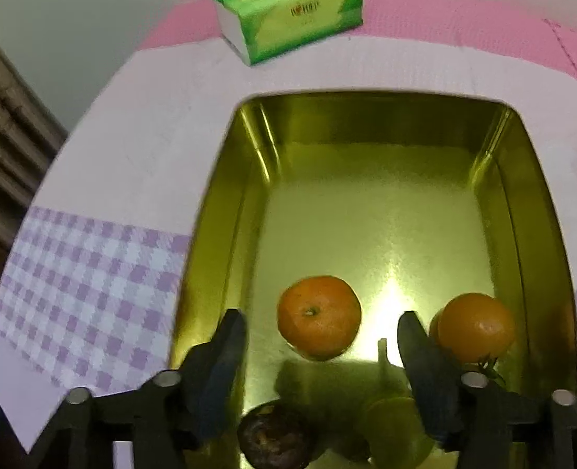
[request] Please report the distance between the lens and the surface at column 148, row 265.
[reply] Somewhere near 20.1 cm.
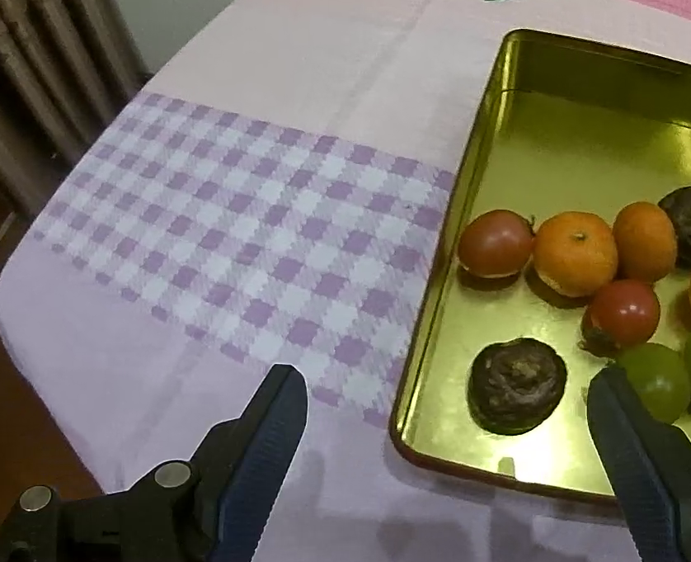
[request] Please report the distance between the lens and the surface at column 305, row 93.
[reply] Somewhere near 31.2 cm.
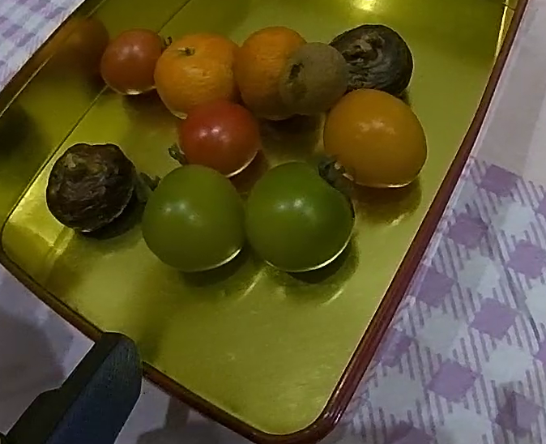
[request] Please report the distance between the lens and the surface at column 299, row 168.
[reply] Somewhere near 16.5 cm.
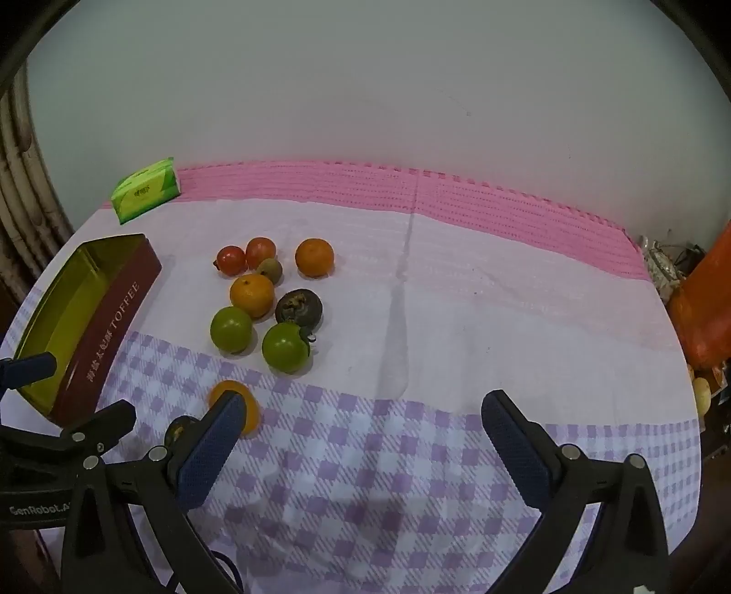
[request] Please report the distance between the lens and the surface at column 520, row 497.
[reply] Somewhere near 14.1 cm.
